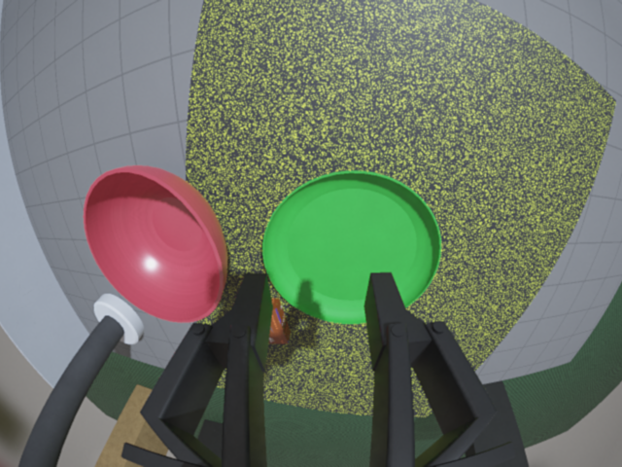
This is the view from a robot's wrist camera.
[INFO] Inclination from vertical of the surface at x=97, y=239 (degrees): 10
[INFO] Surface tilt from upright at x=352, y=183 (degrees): 67
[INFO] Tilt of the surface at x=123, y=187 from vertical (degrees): 33
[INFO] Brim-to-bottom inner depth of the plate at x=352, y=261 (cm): 1.5
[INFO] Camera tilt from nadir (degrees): 29
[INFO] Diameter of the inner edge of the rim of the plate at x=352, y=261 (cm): 14.7
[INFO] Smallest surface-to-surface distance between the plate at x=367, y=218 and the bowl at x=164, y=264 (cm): 3.0
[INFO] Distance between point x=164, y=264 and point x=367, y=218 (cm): 20.8
